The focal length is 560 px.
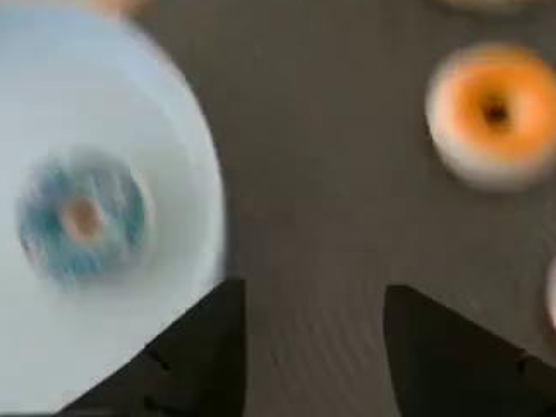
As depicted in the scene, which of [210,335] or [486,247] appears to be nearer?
[210,335]

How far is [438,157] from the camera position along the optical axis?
209 millimetres

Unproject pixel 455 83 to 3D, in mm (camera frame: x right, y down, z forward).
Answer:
(63, -44, 197)

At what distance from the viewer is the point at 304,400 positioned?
19.3cm

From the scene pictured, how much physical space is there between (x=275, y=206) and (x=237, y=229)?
1.6cm

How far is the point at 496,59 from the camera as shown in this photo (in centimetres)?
19.9

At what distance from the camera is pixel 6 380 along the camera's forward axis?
0.650 feet

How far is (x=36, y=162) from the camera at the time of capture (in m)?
0.21

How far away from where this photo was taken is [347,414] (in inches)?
7.54

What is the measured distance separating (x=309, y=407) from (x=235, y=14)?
0.15m

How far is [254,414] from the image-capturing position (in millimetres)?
193

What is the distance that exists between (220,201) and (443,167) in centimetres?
8.4

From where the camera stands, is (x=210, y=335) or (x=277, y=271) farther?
(x=277, y=271)

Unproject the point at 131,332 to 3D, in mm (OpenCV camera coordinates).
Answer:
(-51, 43, 193)

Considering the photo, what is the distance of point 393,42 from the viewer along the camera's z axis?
221mm

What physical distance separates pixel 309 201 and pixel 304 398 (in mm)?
71

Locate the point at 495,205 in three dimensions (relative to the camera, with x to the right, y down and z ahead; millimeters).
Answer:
(80, -1, 205)

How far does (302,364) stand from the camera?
0.642ft
